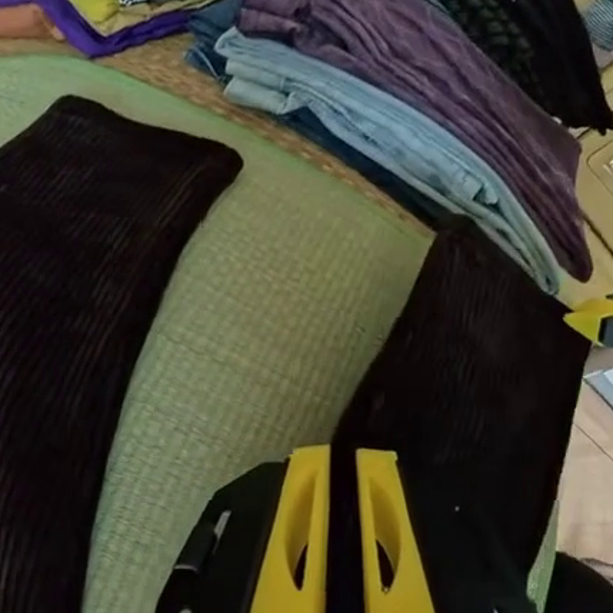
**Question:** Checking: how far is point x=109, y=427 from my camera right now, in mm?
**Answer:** About 211 mm

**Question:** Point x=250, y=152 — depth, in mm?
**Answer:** About 377 mm

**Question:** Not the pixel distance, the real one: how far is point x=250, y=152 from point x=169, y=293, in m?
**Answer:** About 0.174 m

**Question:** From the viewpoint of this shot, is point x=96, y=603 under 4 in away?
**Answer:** No

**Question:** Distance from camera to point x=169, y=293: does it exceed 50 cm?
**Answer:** No

